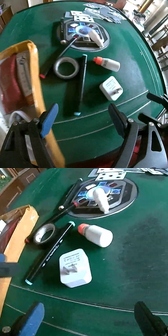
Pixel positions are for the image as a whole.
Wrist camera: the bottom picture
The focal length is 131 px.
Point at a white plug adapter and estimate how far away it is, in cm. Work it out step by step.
Pixel: (74, 268)
Edge pixels: (70, 251), (77, 286)
Size in the image = sqrt((77 - 70)^2 + (286 - 251)^2) = 36 px
Actual size: about 5.4 cm
Depth = focal length * actual size / size in the image = 131 * 5.4 / 36 = 19.7 cm
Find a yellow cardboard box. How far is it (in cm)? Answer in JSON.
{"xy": [16, 242], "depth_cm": 26.4}
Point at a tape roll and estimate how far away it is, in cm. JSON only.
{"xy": [45, 233], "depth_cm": 28.5}
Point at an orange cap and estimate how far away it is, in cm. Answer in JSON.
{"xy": [81, 228], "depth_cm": 22.6}
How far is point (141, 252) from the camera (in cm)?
19.2
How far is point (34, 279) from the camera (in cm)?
22.9
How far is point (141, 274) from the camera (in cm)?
17.8
